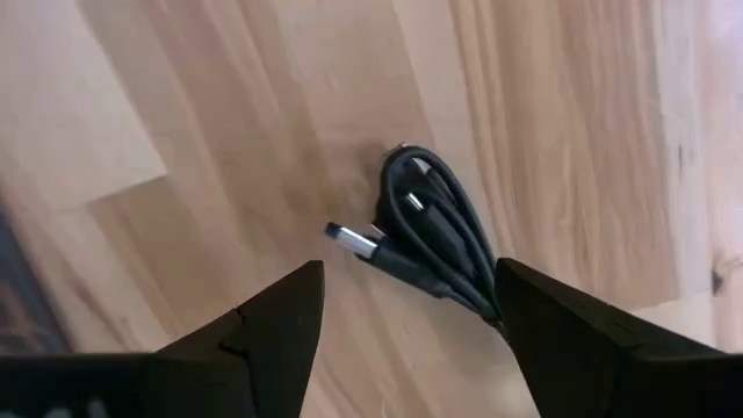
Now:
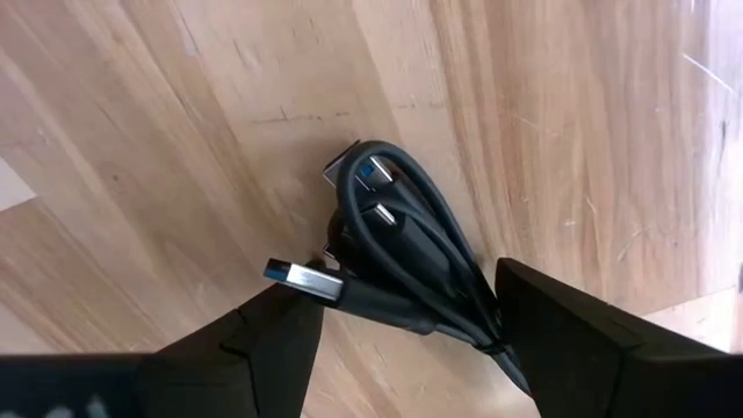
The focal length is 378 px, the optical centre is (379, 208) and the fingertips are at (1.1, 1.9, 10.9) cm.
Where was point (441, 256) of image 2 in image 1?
[459, 238]
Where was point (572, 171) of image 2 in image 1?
[564, 177]
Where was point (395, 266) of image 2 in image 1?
[419, 241]
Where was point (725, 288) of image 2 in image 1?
[700, 290]
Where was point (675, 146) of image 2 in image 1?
[643, 166]
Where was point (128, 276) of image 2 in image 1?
[218, 241]
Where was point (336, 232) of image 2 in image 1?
[379, 210]
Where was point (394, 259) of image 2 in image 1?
[418, 236]
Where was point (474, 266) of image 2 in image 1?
[486, 249]
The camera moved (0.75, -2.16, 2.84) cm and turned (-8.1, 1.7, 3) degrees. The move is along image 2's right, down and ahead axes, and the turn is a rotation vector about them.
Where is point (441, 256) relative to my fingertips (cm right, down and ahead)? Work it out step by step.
In image 1: (459, 238)
Lens distortion: small
Corrected for the turn = (459, 238) rotated by (8.1, -1.7, -3) degrees = (447, 181)
Parallax in y = 181 - 256 = -75 px
Pixels from centre = 181 - 208 = -27 px
Depth = (focal length * move down - pixels from centre * move ahead) / parallax = (378 * (-2.16) - (-27) * 2.84) / (-75) = (-816.48 - (-76.68)) / (-75) = -739.8 / (-75) = 9.9 cm
Right of the camera = (x - centre x) * depth / focal length = (441 - 379) * 9.9 / 378 = 1.6 cm
Down from the camera = (y - centre y) * depth / focal length = (256 - 208) * 9.9 / 378 = 1.3 cm
Offset = (right, down, depth) - fingertips = (1.6, 1.3, 9.9) - (1.1, 1.9, 10.9) = (0.5, -0.6, -1.0) cm
Between the fingers? yes
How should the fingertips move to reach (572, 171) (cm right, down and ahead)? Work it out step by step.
In image 1: (564, 177)
Lens distortion: small
Corrected for the turn = (564, 177) rotated by (8.1, -1.7, -3) degrees = (551, 113)
Parallax in y = 113 - 171 = -58 px
Pixels from centre = 113 - 208 = -95 px
Depth = (focal length * move down - pixels from centre * move ahead) / parallax = (378 * (-2.16) - (-95) * 2.84) / (-58) = (-816.48 - (-269.8)) / (-58) = -546.68 / (-58) = 9.4 cm
Right of the camera = (x - centre x) * depth / focal length = (572 - 379) * 9.4 / 378 = 4.8 cm
Down from the camera = (y - centre y) * depth / focal length = (171 - 208) * 9.4 / 378 = -0.9 cm
Offset = (right, down, depth) - fingertips = (4.8, -0.9, 9.4) - (1.1, 1.9, 10.9) = (3.7, -2.8, -1.5) cm
Between the fingers? no
